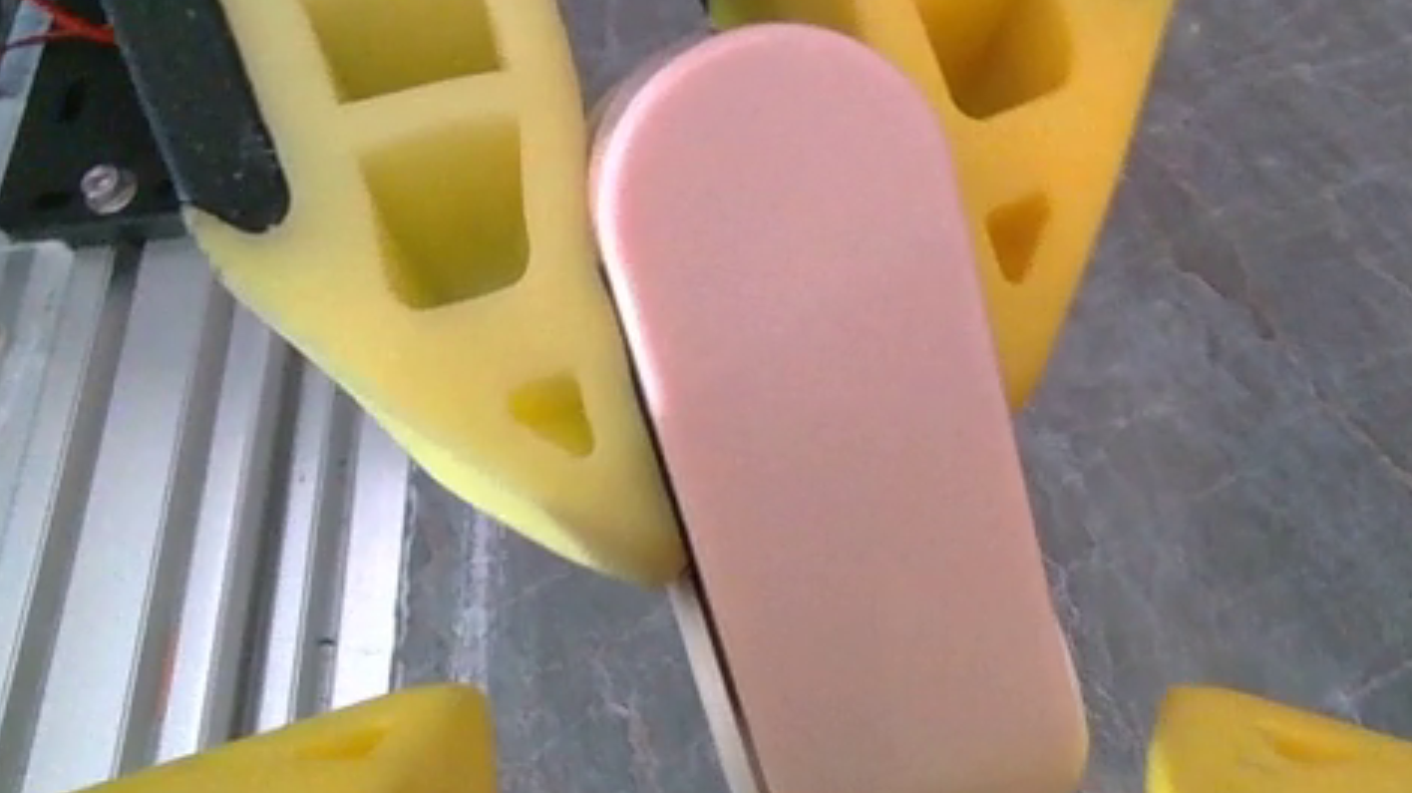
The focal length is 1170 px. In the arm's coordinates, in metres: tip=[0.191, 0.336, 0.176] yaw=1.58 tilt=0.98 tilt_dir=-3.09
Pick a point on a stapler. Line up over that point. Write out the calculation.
Stapler: at (836, 495)
Spot straight below the gripper: (824, 741)
Error right in the picture ≈ 0.002 m
Error up in the picture ≈ 0.010 m
Picture right, in the arm's axes = (cos(yaw), sin(yaw)) = (cos(1.58), sin(1.58)) = (-0.009, 1.000)
Picture up, in the arm's axes = (-sin(yaw), cos(yaw)) = (-1.000, -0.009)
Move = error right * picture right + error up * picture up = 0.002 * (-0.009, 1.000) + 0.010 * (-1.000, -0.009) = (-0.010, 0.002) m
Goal = tip + move = (0.191, 0.336) + (-0.010, 0.002) = (0.181, 0.338) m
Distance to move = sqrt((-0.010)^2 + 0.002^2) = 0.010 m
Lined up to begin with (within 0.02 m)? 0.010 < 0.02, so yes
